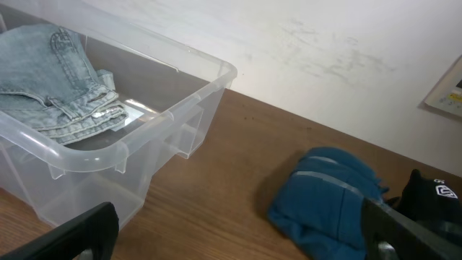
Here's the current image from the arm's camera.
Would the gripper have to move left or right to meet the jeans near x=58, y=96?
left
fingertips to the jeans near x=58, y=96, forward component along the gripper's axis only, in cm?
24.7
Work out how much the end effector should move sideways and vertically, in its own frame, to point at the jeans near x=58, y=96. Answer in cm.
24.4 left, 2.4 down
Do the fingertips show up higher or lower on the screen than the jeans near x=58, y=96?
lower
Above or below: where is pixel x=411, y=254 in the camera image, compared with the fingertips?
below
